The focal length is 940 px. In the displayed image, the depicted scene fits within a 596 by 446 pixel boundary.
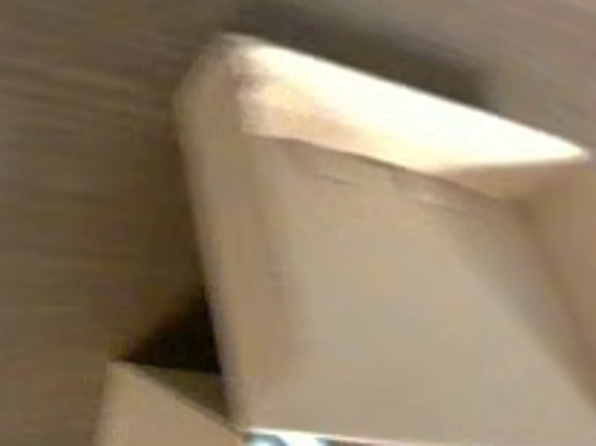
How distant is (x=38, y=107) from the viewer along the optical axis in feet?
1.145

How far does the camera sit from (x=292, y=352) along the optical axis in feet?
1.027

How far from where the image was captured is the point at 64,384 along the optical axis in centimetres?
36.8

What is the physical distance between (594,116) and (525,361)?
0.555 ft

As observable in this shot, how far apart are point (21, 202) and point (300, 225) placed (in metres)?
0.109

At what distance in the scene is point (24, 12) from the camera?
0.342 meters

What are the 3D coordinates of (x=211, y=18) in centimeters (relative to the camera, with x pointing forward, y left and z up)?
(38.7, 3.7, 8.5)

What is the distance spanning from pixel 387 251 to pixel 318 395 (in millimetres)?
93

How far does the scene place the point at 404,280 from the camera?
0.391m

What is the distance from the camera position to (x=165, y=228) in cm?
38.6

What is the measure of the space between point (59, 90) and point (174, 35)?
0.179 feet

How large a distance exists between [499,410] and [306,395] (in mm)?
92

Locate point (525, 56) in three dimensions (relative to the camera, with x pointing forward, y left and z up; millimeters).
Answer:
(487, -109, 83)

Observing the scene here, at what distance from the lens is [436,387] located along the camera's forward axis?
0.361 metres

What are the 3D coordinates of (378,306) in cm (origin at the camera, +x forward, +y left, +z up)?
(37.3, -2.9, -3.2)

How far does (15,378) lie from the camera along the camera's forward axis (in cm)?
35.5

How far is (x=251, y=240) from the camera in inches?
13.15
